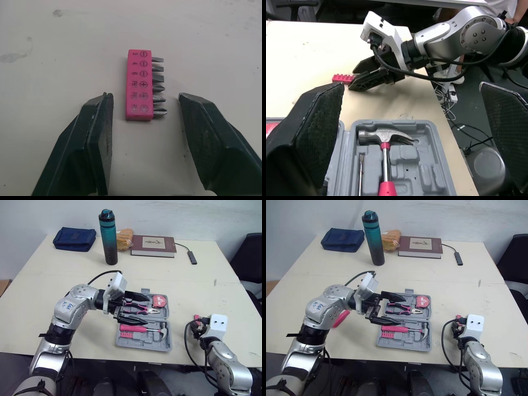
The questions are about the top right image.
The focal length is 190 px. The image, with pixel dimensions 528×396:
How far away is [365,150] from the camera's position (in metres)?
0.231

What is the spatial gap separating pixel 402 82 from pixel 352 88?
0.316ft

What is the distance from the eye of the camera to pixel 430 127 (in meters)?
0.262

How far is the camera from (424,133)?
261 mm

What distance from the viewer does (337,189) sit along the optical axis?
0.188 meters

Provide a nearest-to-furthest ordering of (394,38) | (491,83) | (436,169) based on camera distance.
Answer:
(491,83)
(436,169)
(394,38)

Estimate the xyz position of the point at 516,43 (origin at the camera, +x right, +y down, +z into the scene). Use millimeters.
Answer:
(183, -83, 285)

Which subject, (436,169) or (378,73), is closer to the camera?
(436,169)

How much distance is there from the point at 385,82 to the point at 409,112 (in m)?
0.066

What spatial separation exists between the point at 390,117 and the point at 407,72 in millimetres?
72

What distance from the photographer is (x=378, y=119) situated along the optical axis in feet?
0.853

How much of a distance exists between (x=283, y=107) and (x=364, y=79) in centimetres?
12.8

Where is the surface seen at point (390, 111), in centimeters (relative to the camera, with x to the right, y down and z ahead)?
(-1.0, 2.1, 30.0)

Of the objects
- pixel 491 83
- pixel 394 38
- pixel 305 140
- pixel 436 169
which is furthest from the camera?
pixel 394 38

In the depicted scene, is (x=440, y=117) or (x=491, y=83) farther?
(x=440, y=117)

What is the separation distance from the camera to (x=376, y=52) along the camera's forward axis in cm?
27.9

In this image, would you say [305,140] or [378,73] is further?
[378,73]

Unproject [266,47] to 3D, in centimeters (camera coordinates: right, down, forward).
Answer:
(-29.9, -11.6, 44.2)

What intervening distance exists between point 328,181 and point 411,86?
0.220m

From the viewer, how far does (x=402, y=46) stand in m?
0.302

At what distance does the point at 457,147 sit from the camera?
0.832 feet

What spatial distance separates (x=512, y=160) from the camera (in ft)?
0.233

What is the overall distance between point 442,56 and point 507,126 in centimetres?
23.6
